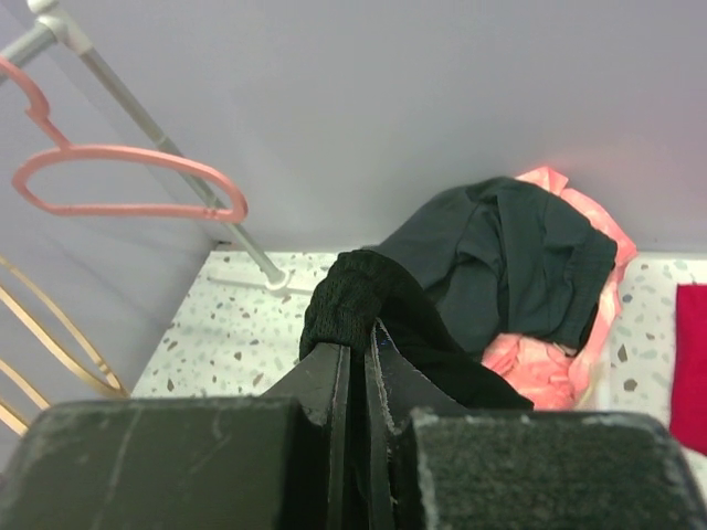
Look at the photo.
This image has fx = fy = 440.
What's the depth of the point at [356, 183] in this frame? Answer in centimeters. Roughly is fine. Leave out the unit.
75

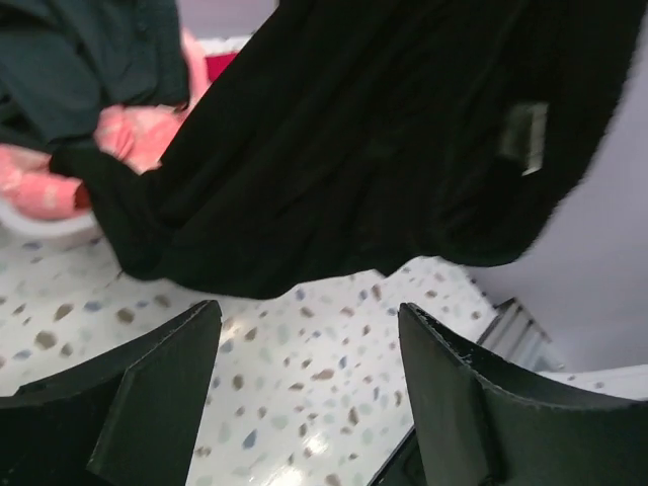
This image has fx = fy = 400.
What's the depth of the point at [401, 295] in this frame? Answer in centimeters. Roughly is fine. Leave out the unit.
61

